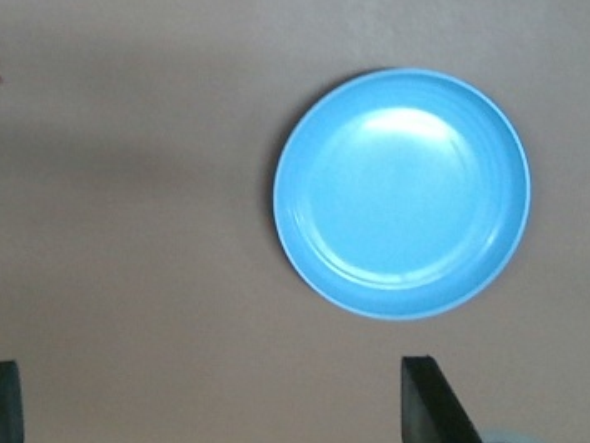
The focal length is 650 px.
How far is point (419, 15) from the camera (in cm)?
49.5
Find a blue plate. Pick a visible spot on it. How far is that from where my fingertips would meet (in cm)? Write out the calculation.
Where the fingertips would meet: pixel (213, 367), depth ≈ 16.4 cm
Blue plate: pixel (402, 184), depth ≈ 51.0 cm
Forward = object depth - fingertip depth = 51.0 - 16.4 = 34.6 cm
Right of the fingertips ≈ 12.7 cm
Down from the fingertips ≈ -1.9 cm
Straight-line distance = sqrt(forward^2 + right^2 + down^2) = sqrt(34.6^2 + 12.7^2 + (-1.9)^2) = 36.9 cm
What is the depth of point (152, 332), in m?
0.53
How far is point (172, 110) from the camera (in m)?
0.51
